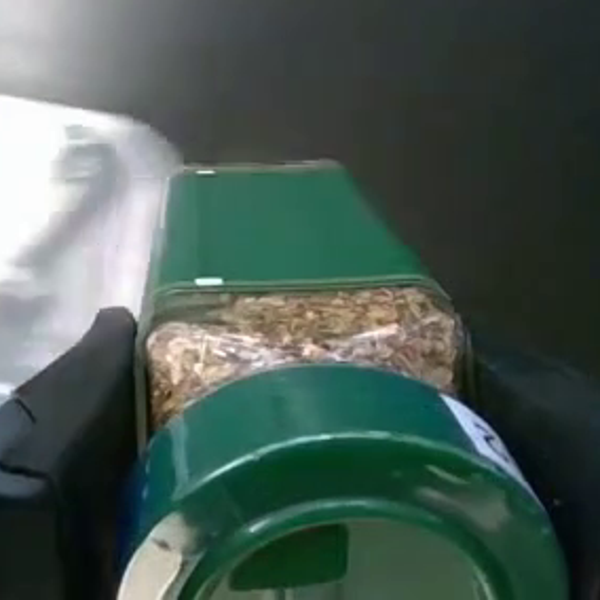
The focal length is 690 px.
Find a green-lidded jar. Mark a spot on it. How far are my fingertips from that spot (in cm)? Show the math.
Where the fingertips would meet: pixel (287, 349), depth ≈ 11.0 cm
Green-lidded jar: pixel (332, 486), depth ≈ 6.4 cm
Ahead = object depth − fingertip depth = 6.4 − 11.0 = -4.6 cm
Right of the fingertips ≈ 0.0 cm
Down from the fingertips ≈ 0.5 cm
Total distance = √(ahead² + right² + down²) = √((-4.6)² + 0.0² + 0.5²) = 4.6 cm
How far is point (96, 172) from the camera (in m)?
0.268
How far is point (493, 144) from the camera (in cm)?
27.7
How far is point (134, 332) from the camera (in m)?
0.095
